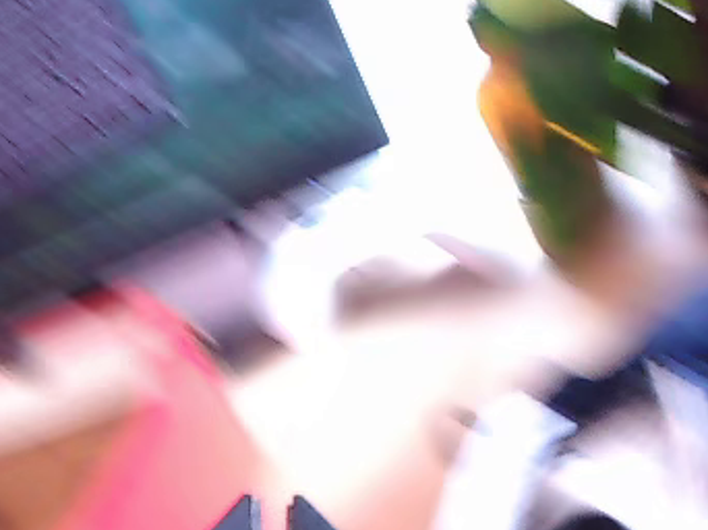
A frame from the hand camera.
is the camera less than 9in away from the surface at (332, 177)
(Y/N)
N

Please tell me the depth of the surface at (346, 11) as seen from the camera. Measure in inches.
17.2in

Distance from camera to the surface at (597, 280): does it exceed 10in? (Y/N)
Y

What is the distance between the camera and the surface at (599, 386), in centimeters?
28.8cm

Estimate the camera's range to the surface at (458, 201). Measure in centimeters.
58.3cm

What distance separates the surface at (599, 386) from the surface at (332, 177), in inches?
8.4in

